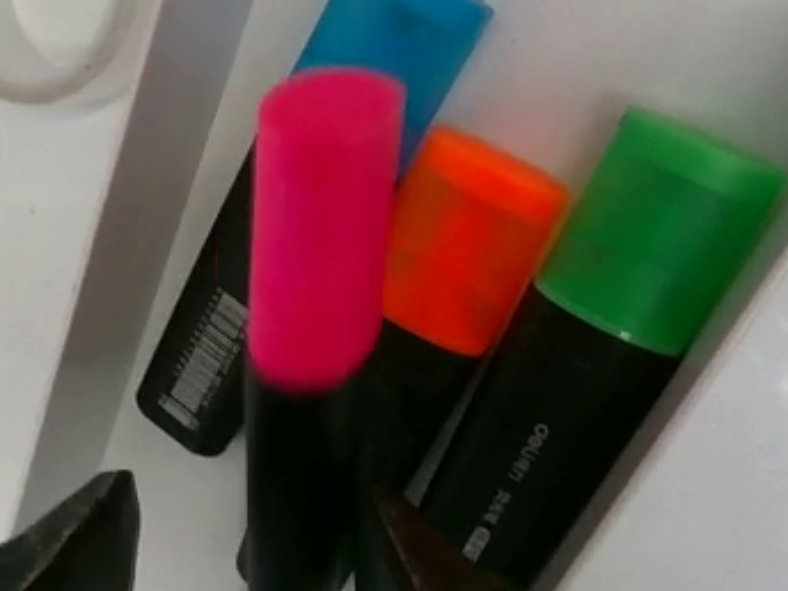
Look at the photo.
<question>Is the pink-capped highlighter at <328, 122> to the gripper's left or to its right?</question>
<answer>right</answer>
